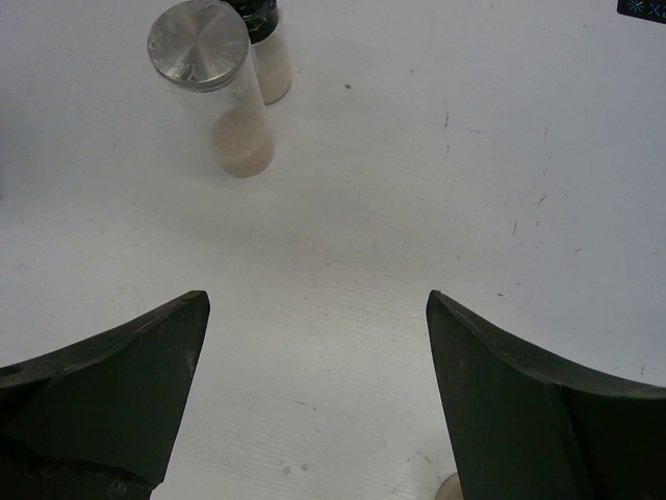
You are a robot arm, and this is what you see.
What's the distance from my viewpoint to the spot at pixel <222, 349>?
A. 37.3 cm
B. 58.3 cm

A

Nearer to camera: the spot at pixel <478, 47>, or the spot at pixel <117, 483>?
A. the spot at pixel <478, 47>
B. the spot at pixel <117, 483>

B

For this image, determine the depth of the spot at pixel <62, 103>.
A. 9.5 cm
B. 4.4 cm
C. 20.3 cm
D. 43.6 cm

D

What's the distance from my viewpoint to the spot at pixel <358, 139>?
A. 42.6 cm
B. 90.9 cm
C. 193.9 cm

A

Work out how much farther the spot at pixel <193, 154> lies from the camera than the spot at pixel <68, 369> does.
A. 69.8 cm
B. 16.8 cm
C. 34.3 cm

C

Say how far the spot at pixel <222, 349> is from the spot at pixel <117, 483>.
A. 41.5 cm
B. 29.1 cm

B

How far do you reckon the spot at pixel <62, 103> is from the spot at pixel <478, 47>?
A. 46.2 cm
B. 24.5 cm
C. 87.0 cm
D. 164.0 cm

A

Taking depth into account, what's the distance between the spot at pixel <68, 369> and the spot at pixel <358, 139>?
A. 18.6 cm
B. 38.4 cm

B

